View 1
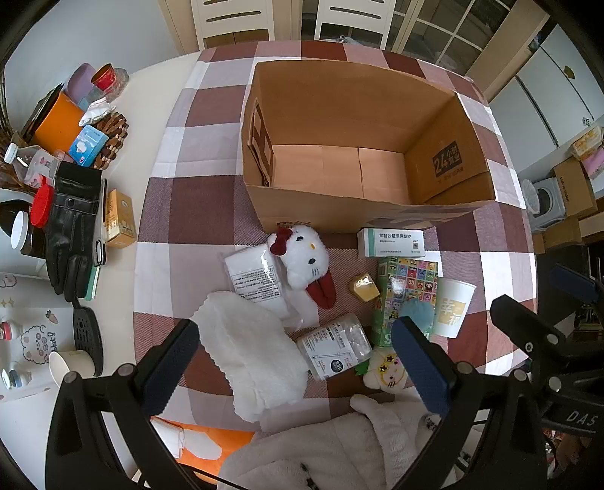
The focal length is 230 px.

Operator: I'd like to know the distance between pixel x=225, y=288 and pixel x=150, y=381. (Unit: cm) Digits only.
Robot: 25.1
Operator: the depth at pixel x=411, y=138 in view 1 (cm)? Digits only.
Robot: 28.1
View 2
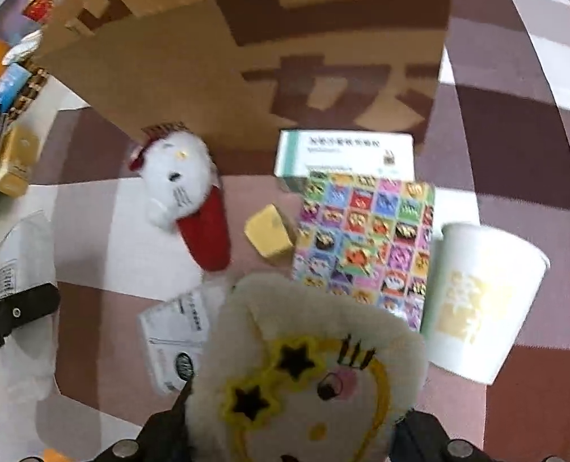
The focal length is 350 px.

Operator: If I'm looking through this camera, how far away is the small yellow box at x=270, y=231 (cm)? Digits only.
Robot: 25.0
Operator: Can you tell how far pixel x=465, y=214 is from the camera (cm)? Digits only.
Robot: 24.3
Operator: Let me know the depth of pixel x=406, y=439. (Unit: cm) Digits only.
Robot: 8.0
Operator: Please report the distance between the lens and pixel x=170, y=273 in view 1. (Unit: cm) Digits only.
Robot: 30.7
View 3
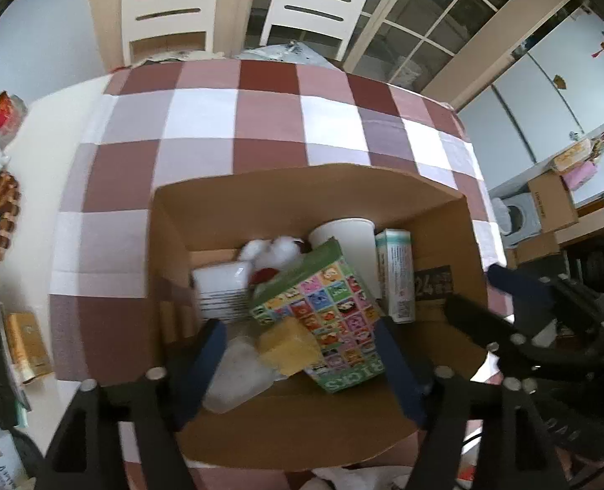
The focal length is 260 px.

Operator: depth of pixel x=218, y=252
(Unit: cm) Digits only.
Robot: 23.9
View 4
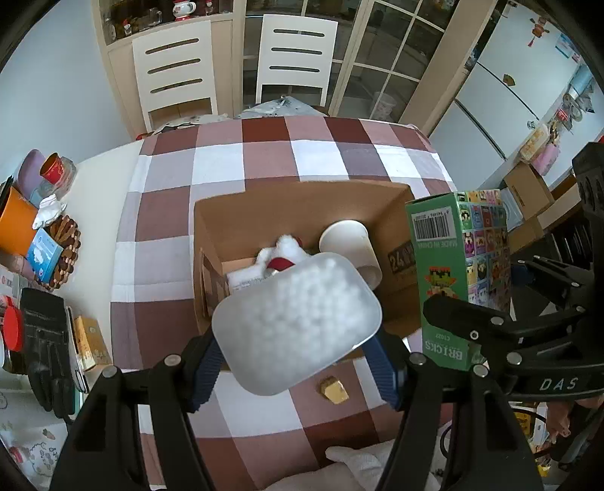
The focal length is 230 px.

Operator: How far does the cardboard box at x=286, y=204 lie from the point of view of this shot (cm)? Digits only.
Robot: 24.6
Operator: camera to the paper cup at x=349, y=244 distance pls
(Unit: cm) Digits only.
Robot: 27.4
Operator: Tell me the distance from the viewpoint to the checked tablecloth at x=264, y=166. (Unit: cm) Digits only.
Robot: 44.2
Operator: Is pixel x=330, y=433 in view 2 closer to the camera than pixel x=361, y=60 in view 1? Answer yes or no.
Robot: yes
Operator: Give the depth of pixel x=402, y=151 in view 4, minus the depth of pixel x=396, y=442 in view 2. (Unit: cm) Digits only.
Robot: 42.5
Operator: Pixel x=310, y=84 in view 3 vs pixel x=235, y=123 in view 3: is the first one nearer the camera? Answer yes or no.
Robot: no
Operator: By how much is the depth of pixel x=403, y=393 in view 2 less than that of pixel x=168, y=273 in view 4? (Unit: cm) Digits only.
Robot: 24.7
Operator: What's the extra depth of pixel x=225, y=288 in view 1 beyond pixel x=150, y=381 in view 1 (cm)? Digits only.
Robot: 24.6
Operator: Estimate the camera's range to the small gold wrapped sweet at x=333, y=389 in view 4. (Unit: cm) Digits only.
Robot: 28.3
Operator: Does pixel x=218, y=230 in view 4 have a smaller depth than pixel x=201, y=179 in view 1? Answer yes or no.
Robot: yes
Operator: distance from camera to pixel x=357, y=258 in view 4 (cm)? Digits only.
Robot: 26.3
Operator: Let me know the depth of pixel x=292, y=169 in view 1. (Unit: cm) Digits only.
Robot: 31.1
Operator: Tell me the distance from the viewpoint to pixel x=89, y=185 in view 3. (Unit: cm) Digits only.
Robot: 22.9
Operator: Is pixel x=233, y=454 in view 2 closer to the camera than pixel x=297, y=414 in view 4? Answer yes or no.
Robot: yes
